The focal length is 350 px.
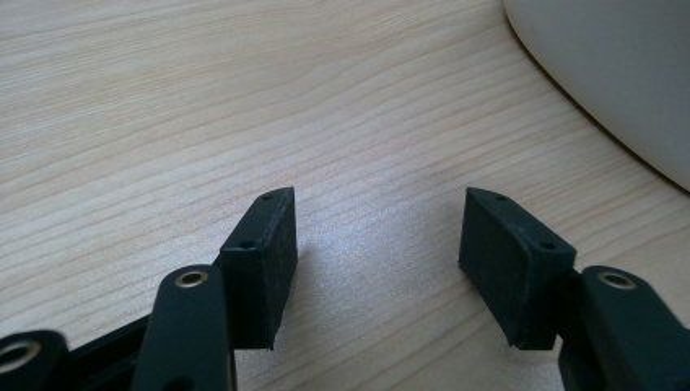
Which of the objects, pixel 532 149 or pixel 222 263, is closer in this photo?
pixel 222 263

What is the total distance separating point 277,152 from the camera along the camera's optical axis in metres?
0.13

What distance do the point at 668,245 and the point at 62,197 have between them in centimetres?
20.2

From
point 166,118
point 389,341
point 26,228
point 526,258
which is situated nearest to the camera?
point 526,258

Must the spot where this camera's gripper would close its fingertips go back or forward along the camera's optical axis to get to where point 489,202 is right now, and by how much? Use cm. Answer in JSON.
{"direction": "back", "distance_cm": 3.0}

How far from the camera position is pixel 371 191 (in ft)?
0.40

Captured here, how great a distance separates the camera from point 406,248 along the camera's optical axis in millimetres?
111

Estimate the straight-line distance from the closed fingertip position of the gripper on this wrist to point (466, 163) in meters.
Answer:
0.04

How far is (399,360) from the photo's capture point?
0.309ft

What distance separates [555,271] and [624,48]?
9.1 centimetres

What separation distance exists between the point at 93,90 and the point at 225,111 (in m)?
0.06

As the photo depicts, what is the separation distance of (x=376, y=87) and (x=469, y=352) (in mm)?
105

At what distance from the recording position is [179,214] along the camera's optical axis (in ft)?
0.39

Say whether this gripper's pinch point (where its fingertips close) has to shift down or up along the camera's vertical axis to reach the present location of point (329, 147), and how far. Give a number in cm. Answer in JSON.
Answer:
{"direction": "up", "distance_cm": 2.6}

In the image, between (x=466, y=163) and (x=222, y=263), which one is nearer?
(x=222, y=263)

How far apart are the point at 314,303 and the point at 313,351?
0.01 m

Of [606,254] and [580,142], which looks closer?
[606,254]

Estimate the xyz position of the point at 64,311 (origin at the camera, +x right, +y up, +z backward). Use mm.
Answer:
(-84, -34, -104)

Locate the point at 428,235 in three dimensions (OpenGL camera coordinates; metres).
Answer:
(0.027, -0.013, -0.113)

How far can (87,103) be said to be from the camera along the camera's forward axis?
150 mm

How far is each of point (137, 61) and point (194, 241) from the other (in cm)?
10.3

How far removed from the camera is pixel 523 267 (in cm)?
6.8

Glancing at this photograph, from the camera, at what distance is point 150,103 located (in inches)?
5.84

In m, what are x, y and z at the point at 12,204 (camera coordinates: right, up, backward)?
(-0.118, -0.003, -0.125)

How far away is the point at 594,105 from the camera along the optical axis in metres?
0.13

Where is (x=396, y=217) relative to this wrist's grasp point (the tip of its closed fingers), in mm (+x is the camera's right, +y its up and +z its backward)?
(7, 0, -3)

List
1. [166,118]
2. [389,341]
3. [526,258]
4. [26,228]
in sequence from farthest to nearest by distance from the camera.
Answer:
[166,118]
[26,228]
[389,341]
[526,258]
